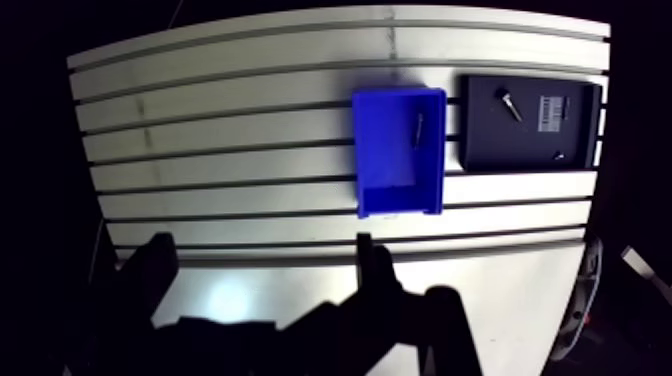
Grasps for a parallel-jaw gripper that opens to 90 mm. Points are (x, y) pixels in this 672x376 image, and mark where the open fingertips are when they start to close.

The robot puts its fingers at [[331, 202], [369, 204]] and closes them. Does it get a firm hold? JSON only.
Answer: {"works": false, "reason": "off_balance"}

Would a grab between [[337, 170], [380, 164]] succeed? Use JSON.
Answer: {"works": true}

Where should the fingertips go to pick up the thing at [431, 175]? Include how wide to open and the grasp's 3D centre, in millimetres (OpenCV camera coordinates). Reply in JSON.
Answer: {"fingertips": [[413, 165], [456, 138]], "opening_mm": 63, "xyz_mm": [125, -56, 452]}

